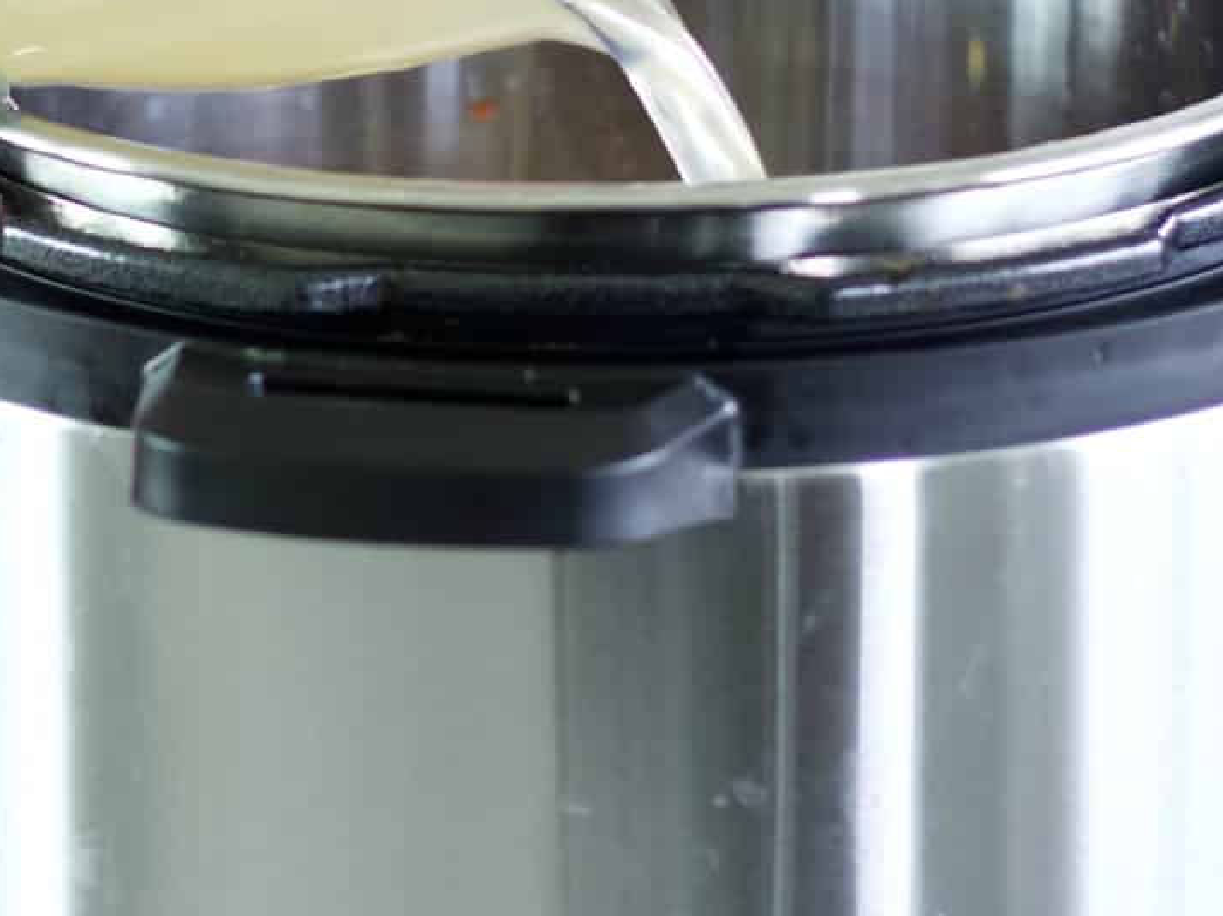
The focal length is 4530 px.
range the black pot handle at column 432, row 447 to the spot at column 119, row 214 = 9.1 centimeters.
sensor-to-black pot handle at column 432, row 447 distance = 69.2 centimeters.
estimated depth of the spot at column 119, row 214 = 75.3 centimeters.
